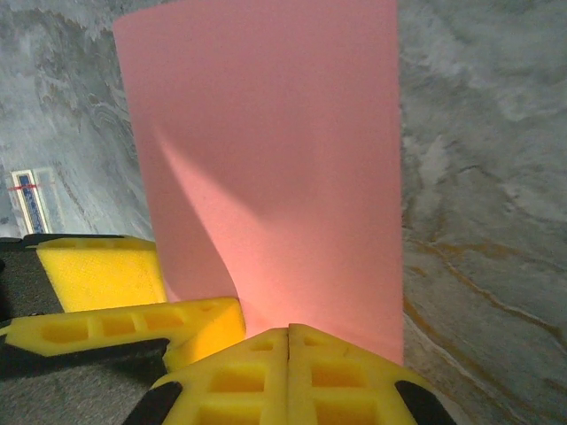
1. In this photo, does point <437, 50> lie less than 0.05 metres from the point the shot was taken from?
no
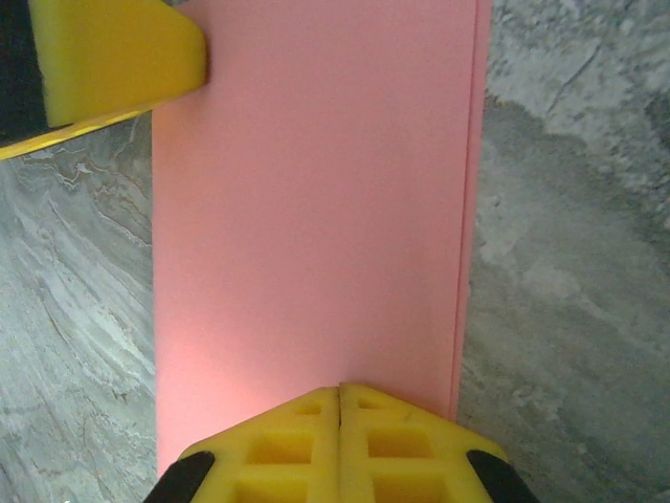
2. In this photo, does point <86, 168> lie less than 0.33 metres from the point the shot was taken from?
yes
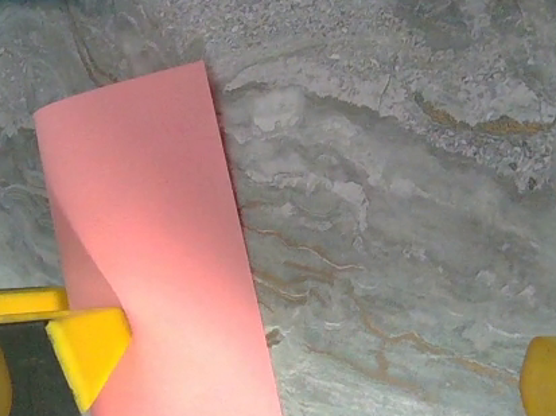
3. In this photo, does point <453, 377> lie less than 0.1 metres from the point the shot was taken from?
no
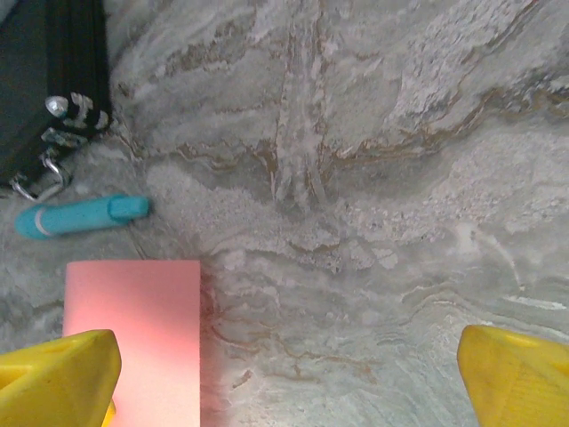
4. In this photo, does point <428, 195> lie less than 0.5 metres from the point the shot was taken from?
yes
